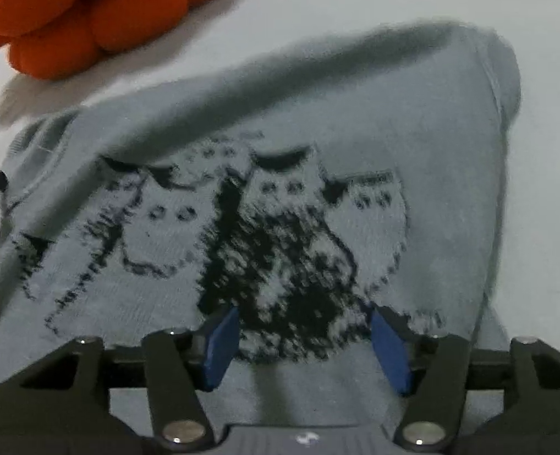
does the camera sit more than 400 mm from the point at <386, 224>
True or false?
False.

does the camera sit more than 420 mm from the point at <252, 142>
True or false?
False.

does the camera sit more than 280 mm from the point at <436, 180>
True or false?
False.

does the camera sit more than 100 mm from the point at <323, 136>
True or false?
True.

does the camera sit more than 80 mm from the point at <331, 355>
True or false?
True.

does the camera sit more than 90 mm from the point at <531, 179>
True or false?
True.

